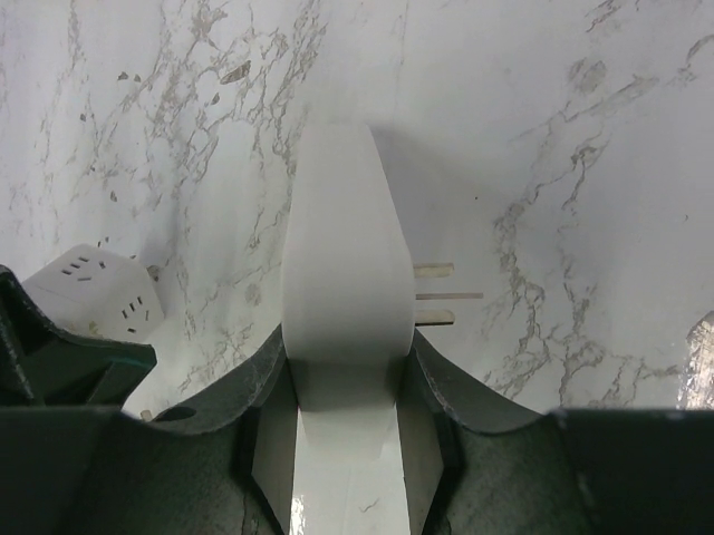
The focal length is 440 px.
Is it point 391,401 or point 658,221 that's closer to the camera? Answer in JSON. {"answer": "point 391,401"}
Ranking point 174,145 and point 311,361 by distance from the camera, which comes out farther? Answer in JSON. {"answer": "point 174,145"}
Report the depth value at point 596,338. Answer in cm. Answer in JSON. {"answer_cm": 16.1}
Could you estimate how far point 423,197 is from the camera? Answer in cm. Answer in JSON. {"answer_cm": 19.9}
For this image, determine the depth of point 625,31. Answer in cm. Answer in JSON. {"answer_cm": 15.7}
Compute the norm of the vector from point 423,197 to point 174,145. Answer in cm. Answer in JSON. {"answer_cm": 18.9}
